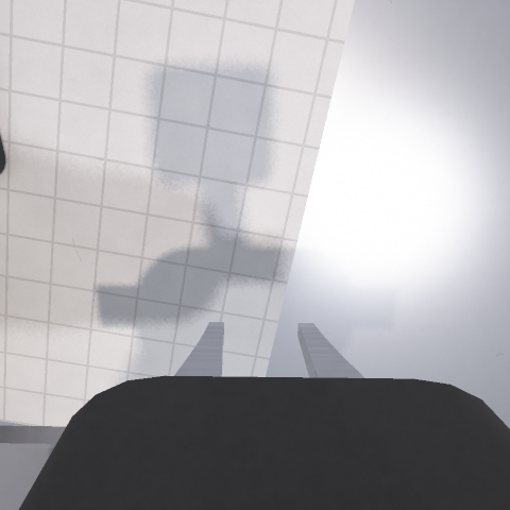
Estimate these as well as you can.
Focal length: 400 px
* **gripper move to pixel (277, 92) (L/R, U/D, F/B):** 0.9 centimetres to the right, then 8.6 centimetres up, then 5.3 centimetres forward
